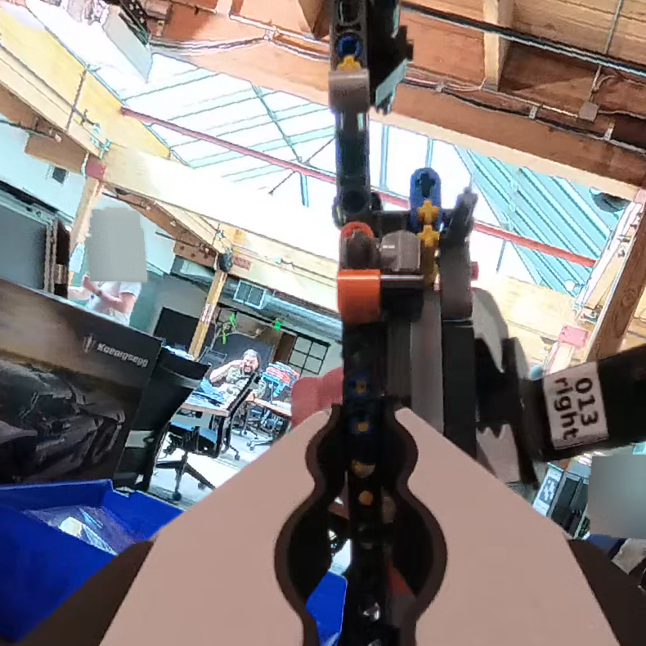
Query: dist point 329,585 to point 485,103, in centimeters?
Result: ~425 centimeters
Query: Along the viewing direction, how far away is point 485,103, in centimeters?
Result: ~445 centimeters
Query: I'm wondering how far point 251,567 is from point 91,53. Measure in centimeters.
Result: ~527 centimeters
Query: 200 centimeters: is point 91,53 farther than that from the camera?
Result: Yes
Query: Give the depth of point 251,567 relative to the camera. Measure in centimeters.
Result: ~8 centimeters
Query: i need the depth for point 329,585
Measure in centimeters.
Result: ~61 centimeters
